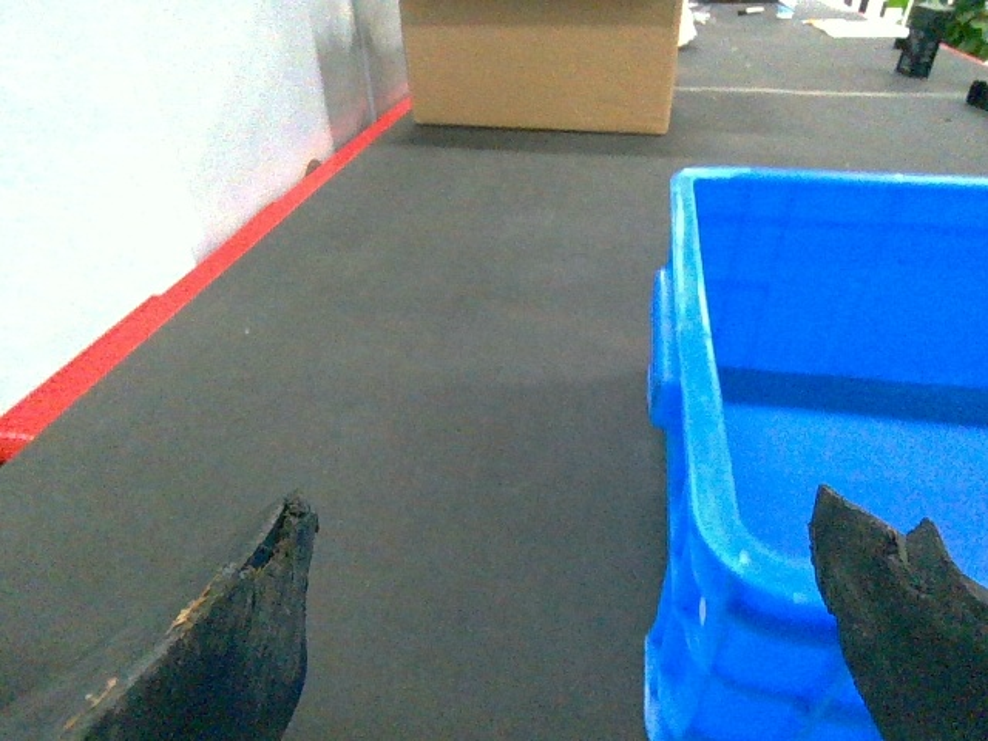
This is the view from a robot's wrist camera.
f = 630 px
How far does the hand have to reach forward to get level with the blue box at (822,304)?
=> 34.5 centimeters.
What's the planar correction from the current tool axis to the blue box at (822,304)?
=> 22.2 centimeters right, 11.0 centimeters down.
